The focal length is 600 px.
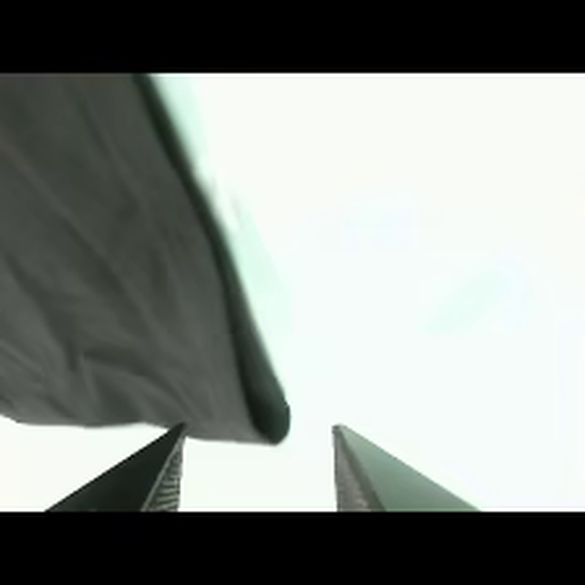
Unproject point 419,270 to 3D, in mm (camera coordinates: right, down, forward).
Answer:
(43, -14, 157)

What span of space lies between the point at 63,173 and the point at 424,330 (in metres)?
0.12

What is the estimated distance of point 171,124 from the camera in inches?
6.45

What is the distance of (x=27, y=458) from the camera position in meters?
0.35

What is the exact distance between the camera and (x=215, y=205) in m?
0.17

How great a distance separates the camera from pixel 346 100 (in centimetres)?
13.9

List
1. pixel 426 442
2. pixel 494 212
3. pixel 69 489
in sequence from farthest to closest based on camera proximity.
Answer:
pixel 69 489 > pixel 426 442 > pixel 494 212

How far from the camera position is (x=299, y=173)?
156 mm

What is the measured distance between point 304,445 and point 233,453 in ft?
0.12

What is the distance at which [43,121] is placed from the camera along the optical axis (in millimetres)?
183

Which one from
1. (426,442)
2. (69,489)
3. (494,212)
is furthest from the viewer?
(69,489)

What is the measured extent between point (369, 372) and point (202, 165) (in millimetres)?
80

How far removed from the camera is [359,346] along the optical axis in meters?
0.18

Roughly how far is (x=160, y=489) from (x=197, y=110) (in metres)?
0.10

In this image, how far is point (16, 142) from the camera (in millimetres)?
193

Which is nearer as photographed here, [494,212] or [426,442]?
[494,212]

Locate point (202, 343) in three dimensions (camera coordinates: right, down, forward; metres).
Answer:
(-0.018, 0.007, 0.215)

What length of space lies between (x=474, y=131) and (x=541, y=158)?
0.60 inches

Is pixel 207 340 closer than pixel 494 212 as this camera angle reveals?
No

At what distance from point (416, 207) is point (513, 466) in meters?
0.09

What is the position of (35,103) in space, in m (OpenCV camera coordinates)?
(-0.065, -0.067, 0.180)

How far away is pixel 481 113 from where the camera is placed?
128 mm
